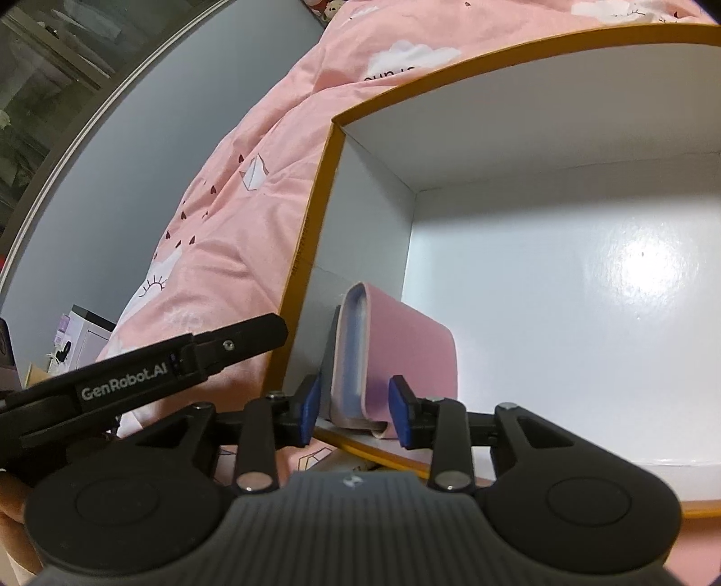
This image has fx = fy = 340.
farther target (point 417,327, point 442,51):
point 442,51
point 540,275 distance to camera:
20.8 cm
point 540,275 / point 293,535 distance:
22.2 cm
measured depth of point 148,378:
10.0 cm
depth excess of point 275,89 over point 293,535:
43.5 cm
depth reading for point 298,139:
36.9 cm
